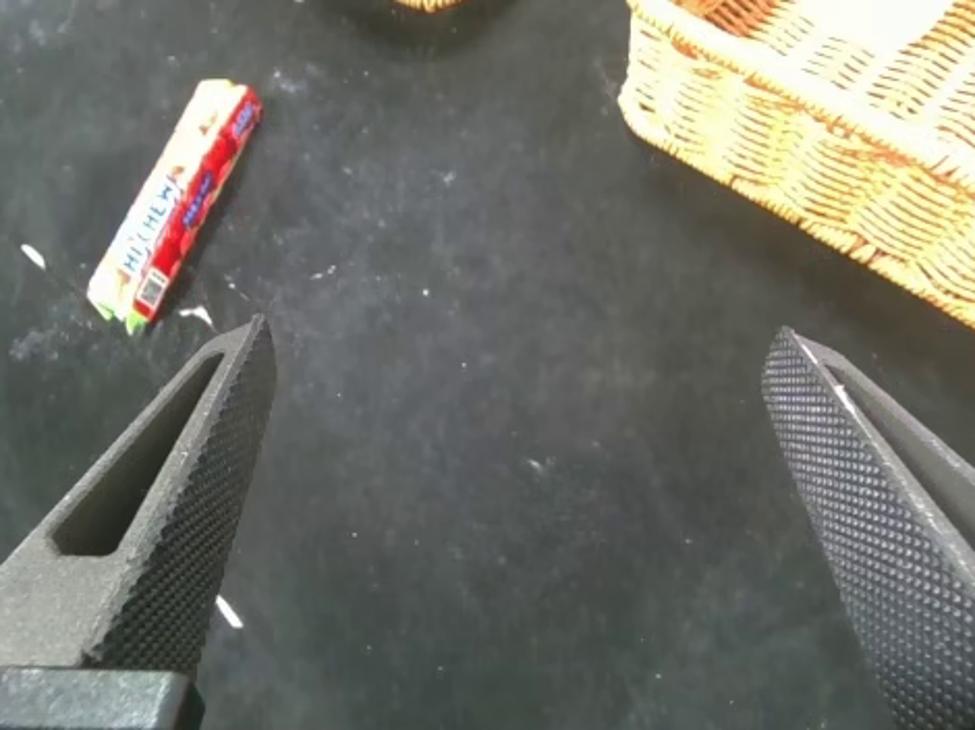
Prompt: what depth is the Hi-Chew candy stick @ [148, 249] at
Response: Approx. 311 mm.

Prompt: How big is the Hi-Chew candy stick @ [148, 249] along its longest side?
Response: Approx. 131 mm.

